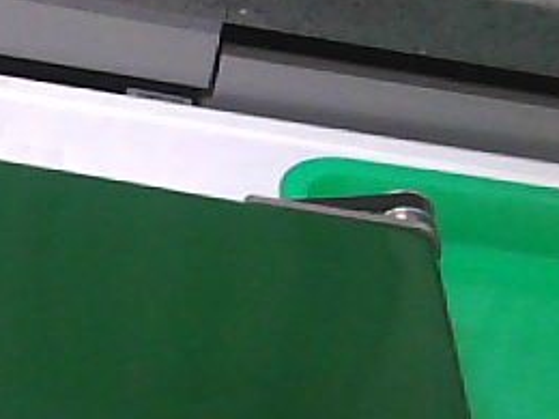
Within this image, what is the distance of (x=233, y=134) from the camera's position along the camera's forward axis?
0.596 metres

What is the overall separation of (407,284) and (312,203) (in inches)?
2.45

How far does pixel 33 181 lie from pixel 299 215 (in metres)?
0.106

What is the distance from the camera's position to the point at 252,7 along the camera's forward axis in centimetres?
57.5

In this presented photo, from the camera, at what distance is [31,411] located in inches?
12.30

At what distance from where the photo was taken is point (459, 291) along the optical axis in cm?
52.6

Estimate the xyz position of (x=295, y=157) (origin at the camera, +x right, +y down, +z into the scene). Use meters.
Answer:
(0.008, -0.028, 0.592)

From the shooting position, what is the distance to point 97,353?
1.113ft

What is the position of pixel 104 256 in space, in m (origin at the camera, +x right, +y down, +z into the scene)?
(-0.063, 0.017, 0.379)

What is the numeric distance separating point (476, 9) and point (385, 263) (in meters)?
0.216

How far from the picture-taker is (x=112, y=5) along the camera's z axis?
573mm

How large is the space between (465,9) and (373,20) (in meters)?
0.047

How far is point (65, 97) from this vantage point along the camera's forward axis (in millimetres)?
590

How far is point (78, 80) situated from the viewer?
1.993ft

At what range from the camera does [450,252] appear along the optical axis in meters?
0.543

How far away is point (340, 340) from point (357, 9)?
256 millimetres

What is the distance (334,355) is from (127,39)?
0.288 meters

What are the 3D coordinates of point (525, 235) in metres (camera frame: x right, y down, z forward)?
(0.120, 0.013, 0.550)
